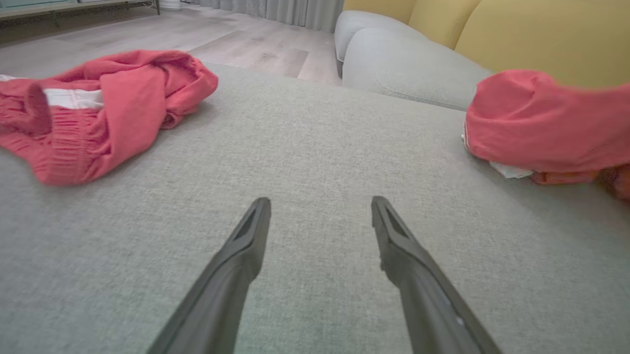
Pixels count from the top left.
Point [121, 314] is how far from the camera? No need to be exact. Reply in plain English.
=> Point [121, 314] has a depth from the camera of 119mm.
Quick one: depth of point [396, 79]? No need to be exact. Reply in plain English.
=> Looking through the camera, point [396, 79] is about 640mm away.
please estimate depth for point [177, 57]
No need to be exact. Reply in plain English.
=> The scene depth at point [177, 57] is 235mm.
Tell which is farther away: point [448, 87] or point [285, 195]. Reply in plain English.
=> Ranking point [448, 87] and point [285, 195] by depth, the farther comes out as point [448, 87].
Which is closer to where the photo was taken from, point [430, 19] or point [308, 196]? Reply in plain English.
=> Point [430, 19] and point [308, 196] differ in depth, and the closer of them is point [308, 196].
